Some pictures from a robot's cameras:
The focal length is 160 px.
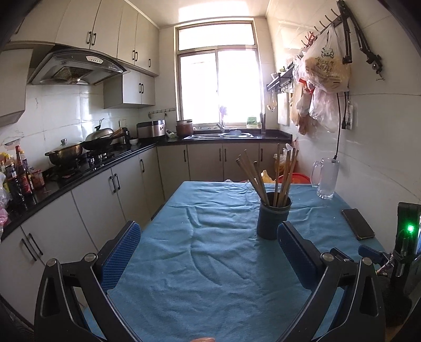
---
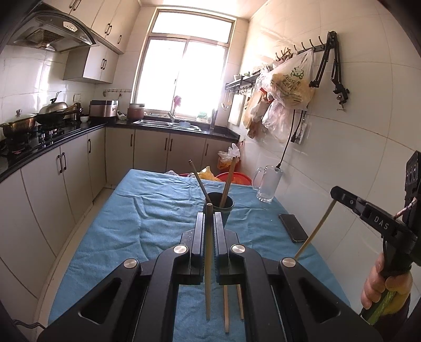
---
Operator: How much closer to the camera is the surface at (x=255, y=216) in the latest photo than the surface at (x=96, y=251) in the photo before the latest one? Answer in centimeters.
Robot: 22.2 cm
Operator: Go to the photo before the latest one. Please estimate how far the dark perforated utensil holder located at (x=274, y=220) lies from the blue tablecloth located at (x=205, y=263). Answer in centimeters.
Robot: around 18.4 cm
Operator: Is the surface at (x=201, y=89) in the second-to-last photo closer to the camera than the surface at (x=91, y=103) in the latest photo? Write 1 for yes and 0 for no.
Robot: 0
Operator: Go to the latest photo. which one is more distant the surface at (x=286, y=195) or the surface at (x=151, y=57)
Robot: the surface at (x=151, y=57)
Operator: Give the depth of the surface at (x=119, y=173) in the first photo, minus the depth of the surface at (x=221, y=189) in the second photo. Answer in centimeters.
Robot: 38.5 cm
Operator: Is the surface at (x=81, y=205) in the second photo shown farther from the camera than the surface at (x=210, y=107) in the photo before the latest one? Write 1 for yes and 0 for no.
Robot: 0
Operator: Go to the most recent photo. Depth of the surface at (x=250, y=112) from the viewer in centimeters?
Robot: around 111.8 cm
